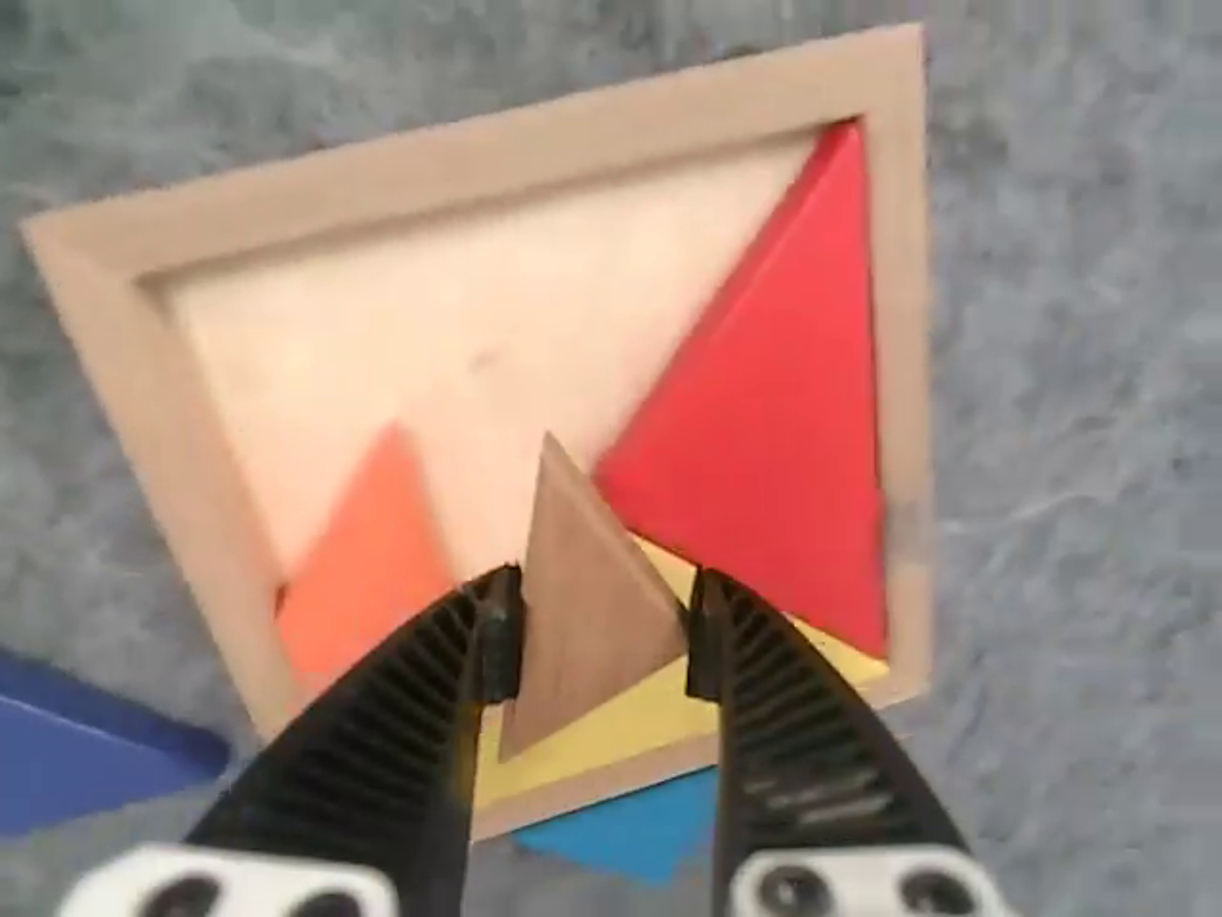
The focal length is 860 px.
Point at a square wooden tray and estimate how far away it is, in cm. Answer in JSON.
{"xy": [115, 363], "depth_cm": 11.3}
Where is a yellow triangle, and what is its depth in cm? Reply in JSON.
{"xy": [621, 736], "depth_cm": 15.7}
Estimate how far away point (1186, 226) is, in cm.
15.7
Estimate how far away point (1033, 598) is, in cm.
18.2
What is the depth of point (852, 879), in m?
0.075
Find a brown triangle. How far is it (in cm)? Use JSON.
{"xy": [579, 640], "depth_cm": 12.3}
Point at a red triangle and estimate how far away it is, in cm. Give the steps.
Position in the image: (764, 421)
Opposite edges: (642, 401), (875, 390)
Apparent span = √((875 − 642)² + (401 − 390)²) = 233 px
Real span ≈ 3.9 cm
Distance from the camera = focal length × real span ÷ apparent span = 860 × 3.9 ÷ 233 = 14.4 cm
